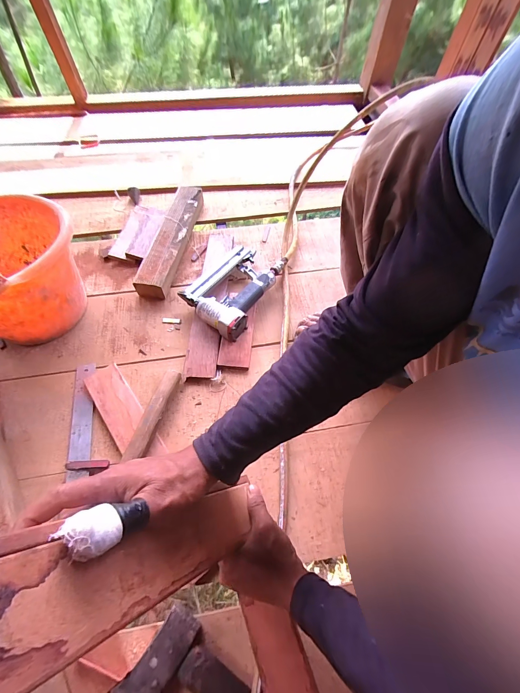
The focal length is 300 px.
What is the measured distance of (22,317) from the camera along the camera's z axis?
55.5 centimetres

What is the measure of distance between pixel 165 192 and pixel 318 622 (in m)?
1.017

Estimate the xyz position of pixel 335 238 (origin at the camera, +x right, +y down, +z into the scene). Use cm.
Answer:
(21.3, -30.4, 83.9)

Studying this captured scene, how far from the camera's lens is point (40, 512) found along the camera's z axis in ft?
0.748

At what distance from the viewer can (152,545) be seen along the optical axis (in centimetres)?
24.8

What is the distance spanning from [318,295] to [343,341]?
1.425ft

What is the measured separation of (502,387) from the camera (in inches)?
7.38

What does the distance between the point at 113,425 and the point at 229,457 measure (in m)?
0.353

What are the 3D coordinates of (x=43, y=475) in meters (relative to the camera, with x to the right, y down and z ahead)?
(-0.372, 0.221, 0.512)

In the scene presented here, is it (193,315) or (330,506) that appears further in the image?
(193,315)

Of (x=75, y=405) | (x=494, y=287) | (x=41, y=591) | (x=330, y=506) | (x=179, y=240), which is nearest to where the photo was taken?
(x=41, y=591)

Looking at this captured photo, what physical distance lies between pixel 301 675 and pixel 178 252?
78.3 cm

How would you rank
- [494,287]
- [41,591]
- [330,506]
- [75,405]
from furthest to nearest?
[75,405] > [330,506] > [494,287] > [41,591]

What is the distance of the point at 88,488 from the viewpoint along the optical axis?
0.242m

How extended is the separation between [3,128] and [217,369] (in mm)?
1530

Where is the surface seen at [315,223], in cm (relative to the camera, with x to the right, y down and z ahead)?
(16.0, -35.3, 85.4)

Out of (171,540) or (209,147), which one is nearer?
(171,540)

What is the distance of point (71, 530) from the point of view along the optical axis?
0.605ft

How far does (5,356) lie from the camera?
62.7 centimetres

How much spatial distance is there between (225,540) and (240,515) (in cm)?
5.3

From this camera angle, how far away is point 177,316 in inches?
26.84

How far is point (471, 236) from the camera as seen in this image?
20.1 cm

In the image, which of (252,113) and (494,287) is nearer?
(494,287)
